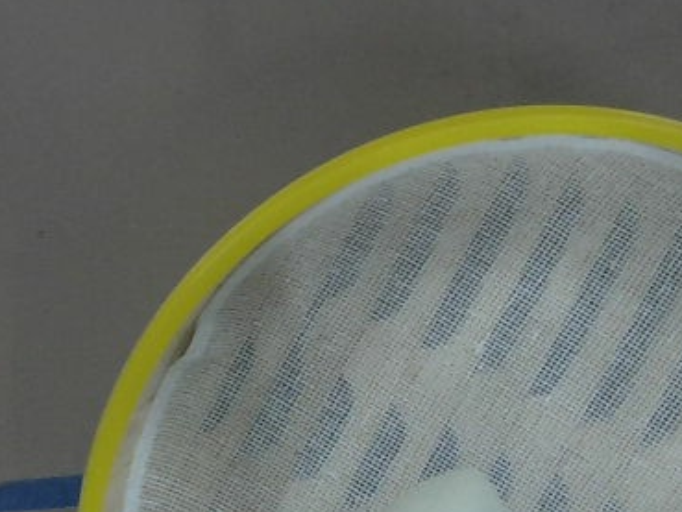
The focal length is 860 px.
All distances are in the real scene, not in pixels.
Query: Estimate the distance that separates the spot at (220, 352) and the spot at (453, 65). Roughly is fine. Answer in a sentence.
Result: A string stretched from the spot at (220, 352) to the spot at (453, 65) would measure 11 centimeters.
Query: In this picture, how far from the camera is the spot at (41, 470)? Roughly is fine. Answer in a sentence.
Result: The camera sees the spot at (41, 470) at a depth of 27 centimeters.
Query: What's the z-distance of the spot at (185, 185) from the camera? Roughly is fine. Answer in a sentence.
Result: The spot at (185, 185) has a depth from the camera of 26 centimeters.
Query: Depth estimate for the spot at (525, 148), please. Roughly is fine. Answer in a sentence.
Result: From where the picture was taken, the spot at (525, 148) is about 21 centimeters away.
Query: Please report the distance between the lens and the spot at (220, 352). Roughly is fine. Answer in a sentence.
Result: The z-distance from the camera to the spot at (220, 352) is 23 centimeters.
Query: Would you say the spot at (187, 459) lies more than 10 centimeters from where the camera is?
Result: yes
